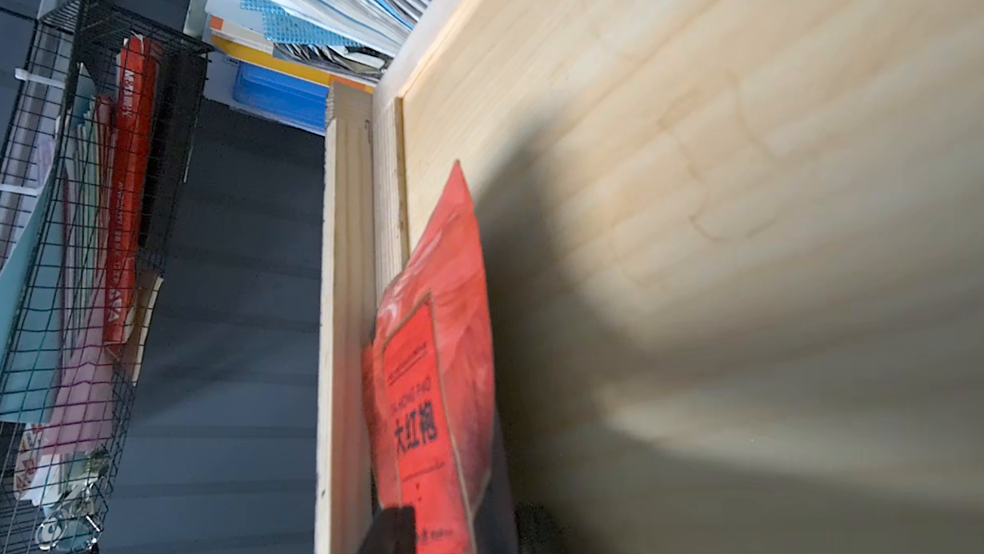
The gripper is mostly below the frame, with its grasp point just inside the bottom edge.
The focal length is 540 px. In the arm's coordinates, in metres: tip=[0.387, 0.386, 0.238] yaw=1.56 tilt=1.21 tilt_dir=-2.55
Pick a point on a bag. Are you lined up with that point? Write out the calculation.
Bag: at (431, 415)
Where the gripper would land if it went straight down: (472, 534)
Error right in the picture ≈ -0.009 m
Error up in the picture ≈ 0.020 m
Picture right, in the arm's axes = (cos(yaw), sin(yaw)) = (cos(1.56), sin(1.56)) = (0.011, 1.000)
Picture up, in the arm's axes = (-sin(yaw), cos(yaw)) = (-1.000, 0.011)
Move = error right × picture right + error up × picture up = -0.009 × (0.011, 1.000) + 0.020 × (-1.000, 0.011) = (-0.020, -0.009) m
Target = tip + move = (0.387, 0.386) + (-0.020, -0.009) = (0.367, 0.377) m
Length of the move = √((-0.020)² + (-0.009)²) = 0.022 m
Lined up (within 0.02 m)? 0.022 ≥ 0.02, so no
